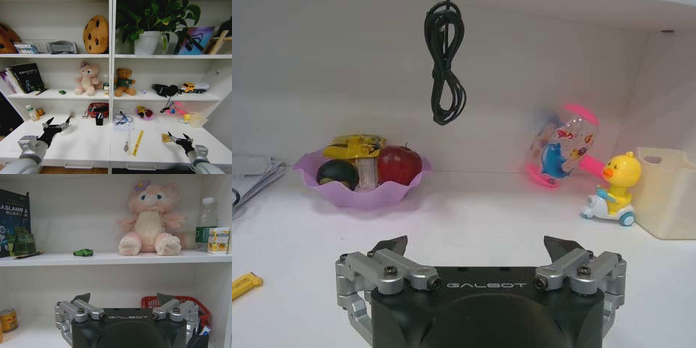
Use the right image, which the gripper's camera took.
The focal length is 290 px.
[request] Hey, which is nearer the camera, the duck at x=613, y=188 or point x=657, y=115?
[reply] duck at x=613, y=188
[request] Guess how far point x=537, y=36 is from the lens. Report lengths in inches. Number only.
[reply] 22.0
[request] From this vantage point, how far off is the box at x=673, y=196, in inches? Number only.
[reply] 17.2
